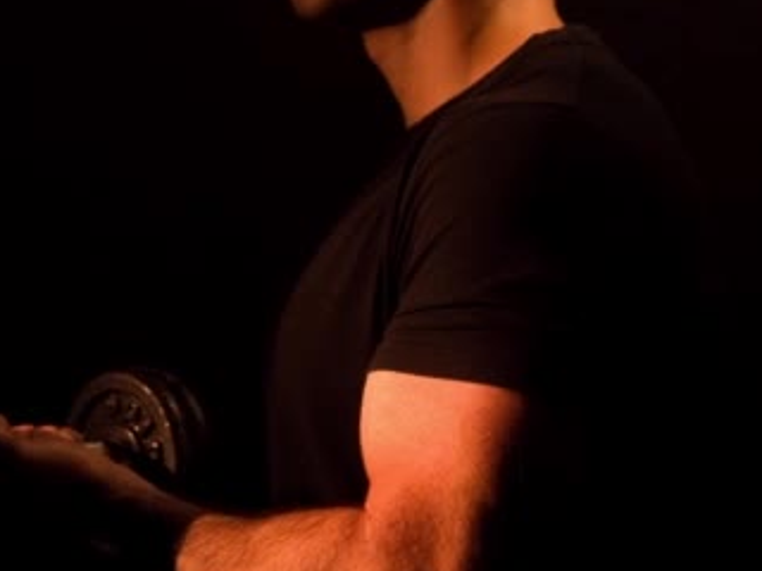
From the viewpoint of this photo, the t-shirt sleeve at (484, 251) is 1186 millimetres away.
